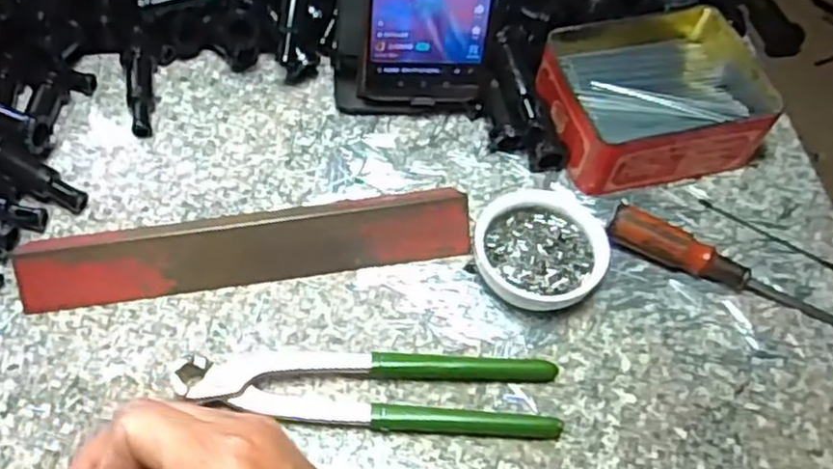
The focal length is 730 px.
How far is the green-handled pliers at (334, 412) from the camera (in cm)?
38.7
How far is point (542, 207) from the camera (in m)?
0.409
